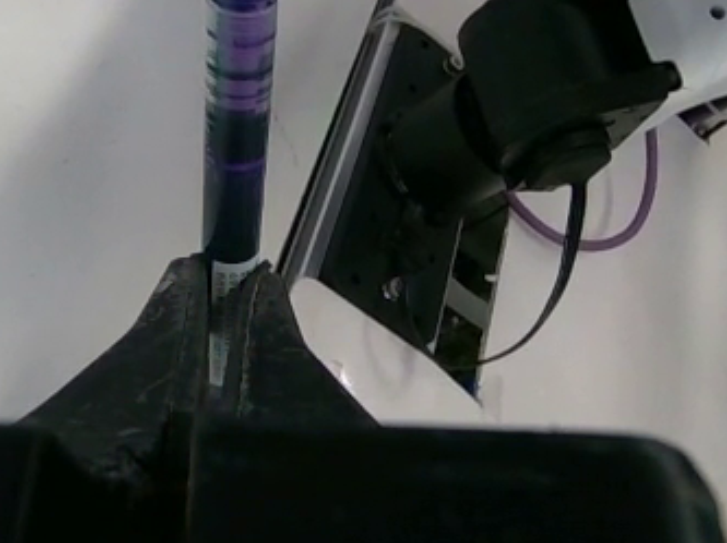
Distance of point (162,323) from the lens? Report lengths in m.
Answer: The range from the camera to point (162,323) is 0.112 m.
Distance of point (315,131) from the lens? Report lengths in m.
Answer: The range from the camera to point (315,131) is 0.463 m.
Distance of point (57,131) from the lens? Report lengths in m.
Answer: The range from the camera to point (57,131) is 0.358 m.
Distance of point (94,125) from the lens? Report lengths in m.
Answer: The range from the camera to point (94,125) is 0.371 m.
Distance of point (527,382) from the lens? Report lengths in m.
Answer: The range from the camera to point (527,382) is 0.506 m.
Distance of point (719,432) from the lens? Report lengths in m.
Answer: The range from the camera to point (719,432) is 0.613 m.
